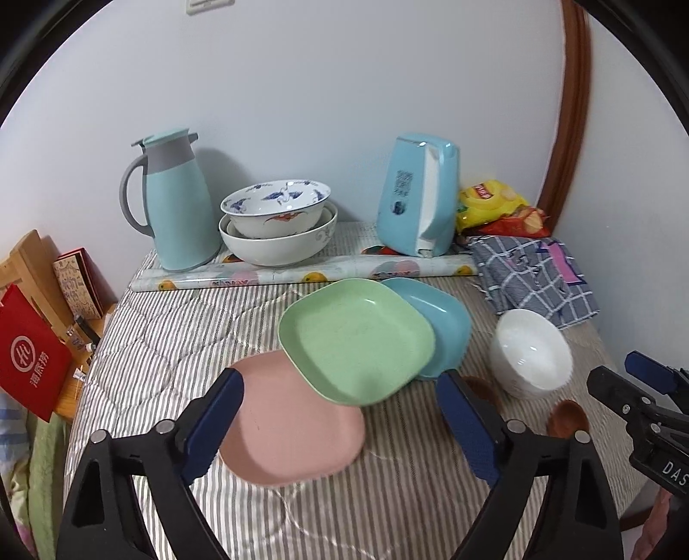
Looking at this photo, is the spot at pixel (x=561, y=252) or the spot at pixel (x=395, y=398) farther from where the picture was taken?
The spot at pixel (x=561, y=252).
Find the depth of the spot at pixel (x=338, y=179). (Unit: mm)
494 millimeters.
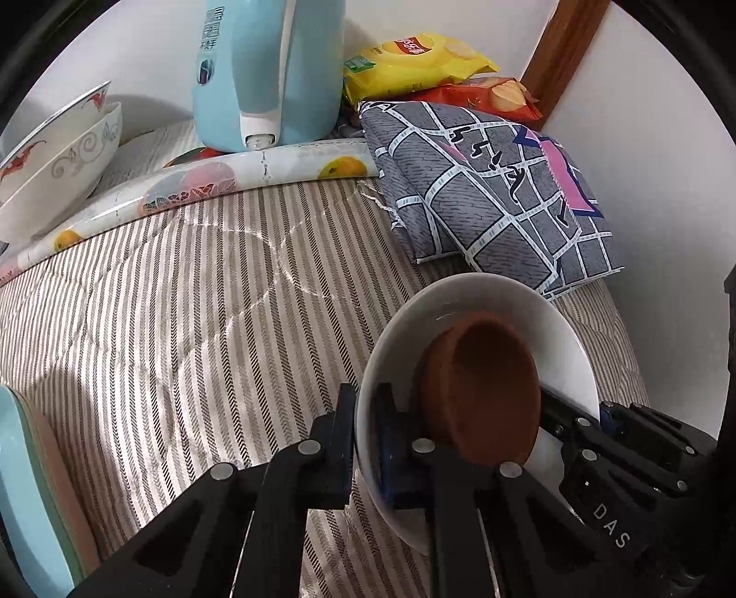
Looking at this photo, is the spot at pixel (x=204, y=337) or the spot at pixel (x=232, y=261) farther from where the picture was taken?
The spot at pixel (x=232, y=261).
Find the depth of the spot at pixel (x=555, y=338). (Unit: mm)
123 millimeters.
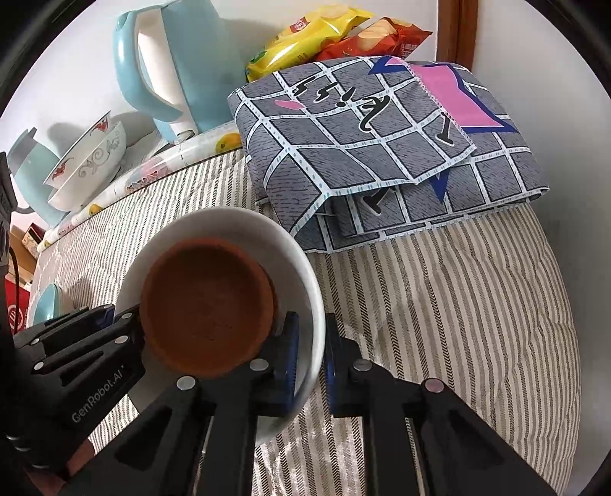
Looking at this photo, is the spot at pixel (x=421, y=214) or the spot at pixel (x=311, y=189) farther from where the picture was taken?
The spot at pixel (x=421, y=214).
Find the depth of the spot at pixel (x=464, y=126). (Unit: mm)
150 millimeters.
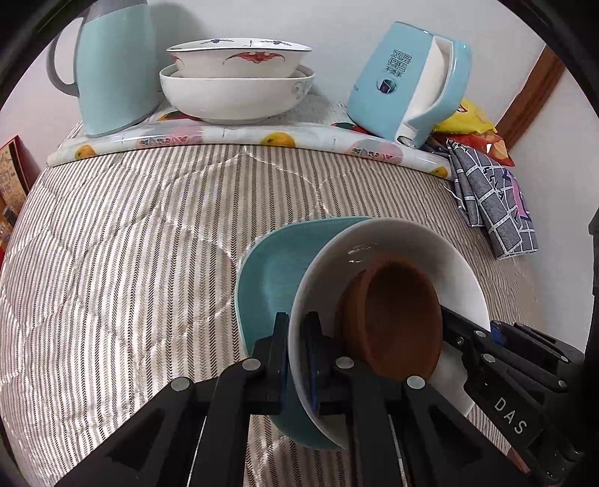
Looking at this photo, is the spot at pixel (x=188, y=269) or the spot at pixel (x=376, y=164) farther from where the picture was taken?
The spot at pixel (x=376, y=164).
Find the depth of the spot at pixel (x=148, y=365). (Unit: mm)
123 millimeters.
